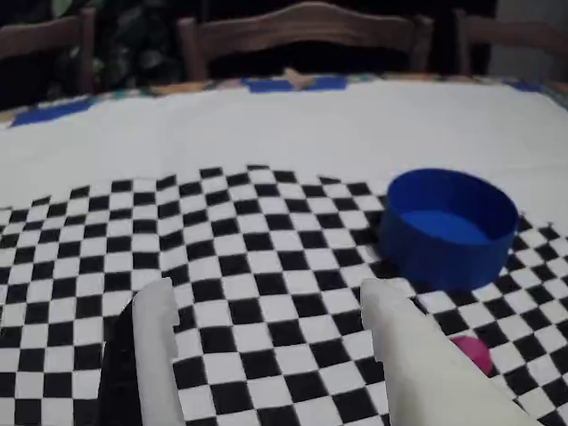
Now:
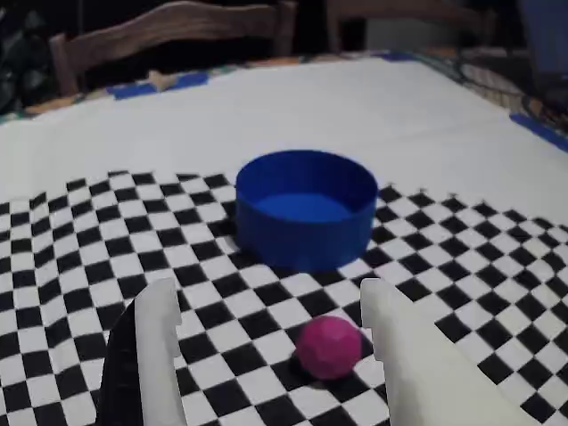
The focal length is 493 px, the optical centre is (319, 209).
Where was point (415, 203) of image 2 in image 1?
[543, 236]
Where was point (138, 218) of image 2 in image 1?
[279, 216]
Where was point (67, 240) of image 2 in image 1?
[199, 227]
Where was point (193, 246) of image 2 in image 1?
[334, 251]
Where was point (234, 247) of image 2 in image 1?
[374, 257]
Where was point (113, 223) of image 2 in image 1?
[252, 217]
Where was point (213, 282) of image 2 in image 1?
[352, 289]
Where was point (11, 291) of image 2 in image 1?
[129, 272]
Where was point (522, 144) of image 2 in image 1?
out of view
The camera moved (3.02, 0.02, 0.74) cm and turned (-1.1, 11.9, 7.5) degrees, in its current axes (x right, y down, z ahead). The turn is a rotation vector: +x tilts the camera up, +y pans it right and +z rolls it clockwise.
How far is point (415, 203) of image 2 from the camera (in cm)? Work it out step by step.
Match in image 1: (543, 236)
Lens distortion: too large to triangulate
Estimated depth: about 40.1 cm
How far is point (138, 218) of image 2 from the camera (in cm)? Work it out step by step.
Match in image 1: (279, 216)
Lens distortion: too large to triangulate
Estimated depth: about 34.4 cm
